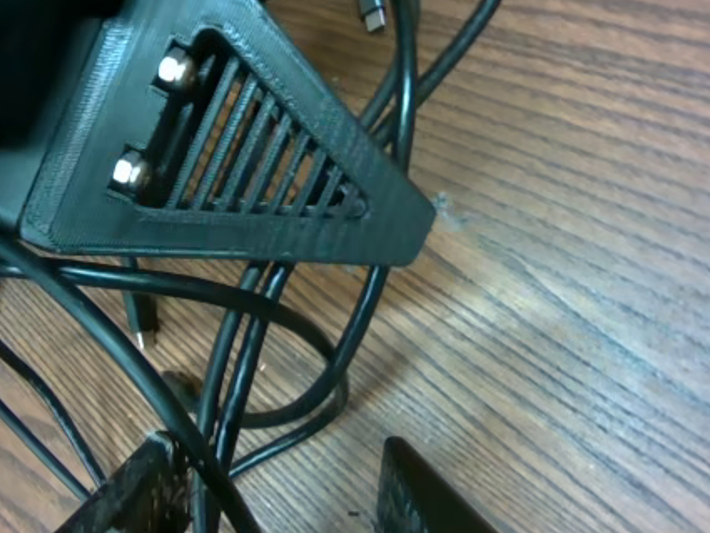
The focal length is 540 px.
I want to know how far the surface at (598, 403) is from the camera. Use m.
0.176
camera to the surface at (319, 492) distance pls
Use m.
0.189
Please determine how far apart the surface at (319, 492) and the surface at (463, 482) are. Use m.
0.049
